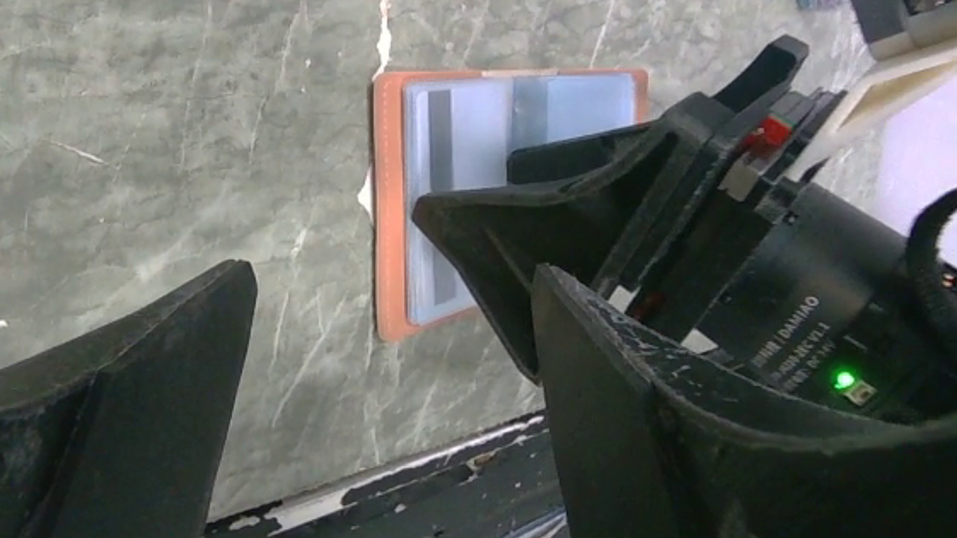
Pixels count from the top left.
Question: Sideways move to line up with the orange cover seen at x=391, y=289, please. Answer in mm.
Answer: Something like 13mm to the left.

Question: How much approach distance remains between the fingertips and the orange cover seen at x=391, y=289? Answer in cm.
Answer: 6.2cm ahead.

